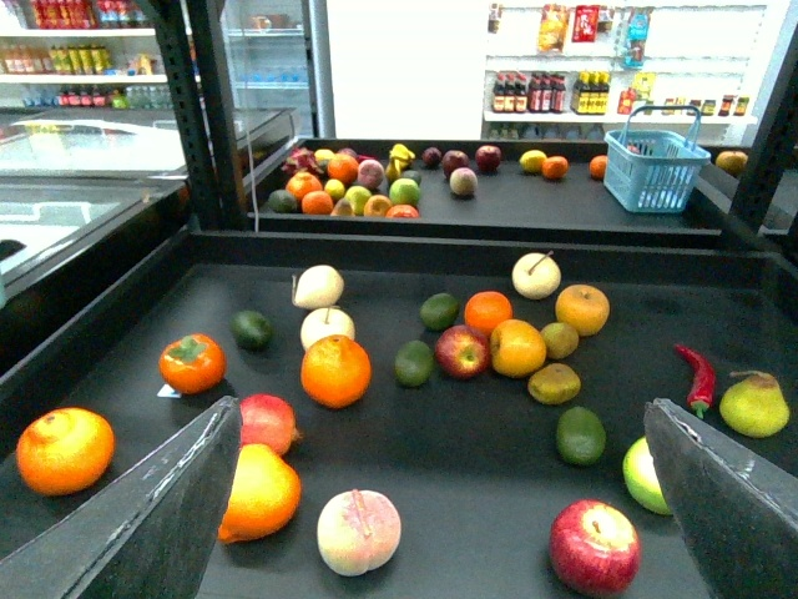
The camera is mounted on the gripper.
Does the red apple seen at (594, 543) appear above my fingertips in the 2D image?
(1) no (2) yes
1
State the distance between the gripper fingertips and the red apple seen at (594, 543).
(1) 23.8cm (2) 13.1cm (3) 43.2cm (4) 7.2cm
3
